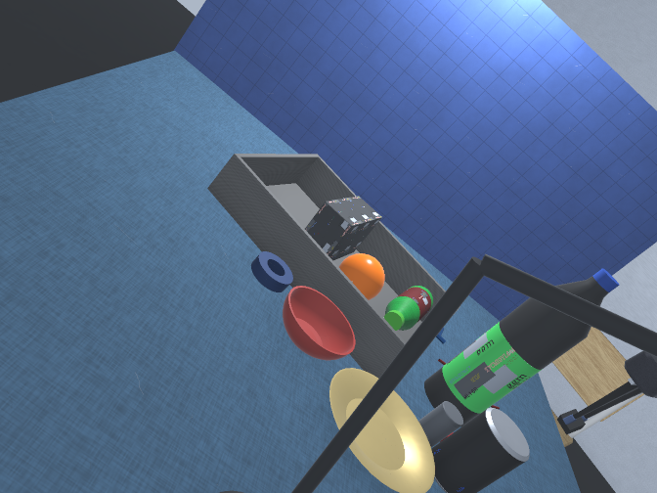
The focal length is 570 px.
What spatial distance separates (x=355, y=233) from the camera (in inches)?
37.92

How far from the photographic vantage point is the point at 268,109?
1297 millimetres

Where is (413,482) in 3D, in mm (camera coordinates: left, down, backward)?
(-100, 282, -684)

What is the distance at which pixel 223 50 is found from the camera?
4.110ft

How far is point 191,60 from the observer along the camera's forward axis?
4.164 ft

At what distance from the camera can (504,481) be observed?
2.843 feet

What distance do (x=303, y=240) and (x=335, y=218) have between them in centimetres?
10.9

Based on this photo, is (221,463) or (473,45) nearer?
(221,463)

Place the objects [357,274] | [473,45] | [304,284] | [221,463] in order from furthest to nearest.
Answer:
[473,45]
[357,274]
[304,284]
[221,463]

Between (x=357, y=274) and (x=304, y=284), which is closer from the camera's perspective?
(x=304, y=284)

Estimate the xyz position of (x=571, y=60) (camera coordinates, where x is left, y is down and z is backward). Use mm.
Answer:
(-494, -380, -1189)

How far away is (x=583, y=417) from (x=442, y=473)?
31.4 cm

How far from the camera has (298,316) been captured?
0.786m

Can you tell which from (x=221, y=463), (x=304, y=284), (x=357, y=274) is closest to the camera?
(x=221, y=463)

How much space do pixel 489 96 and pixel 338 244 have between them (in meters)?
0.550

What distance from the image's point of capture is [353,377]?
0.756 metres

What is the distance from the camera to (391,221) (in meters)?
1.379

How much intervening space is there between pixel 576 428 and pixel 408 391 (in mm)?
272

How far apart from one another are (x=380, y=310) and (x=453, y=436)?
0.284 meters

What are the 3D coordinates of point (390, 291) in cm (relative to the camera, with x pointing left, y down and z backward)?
(-11.6, 8.4, -107.9)

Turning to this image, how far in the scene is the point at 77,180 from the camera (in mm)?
672

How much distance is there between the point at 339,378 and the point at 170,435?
273 millimetres
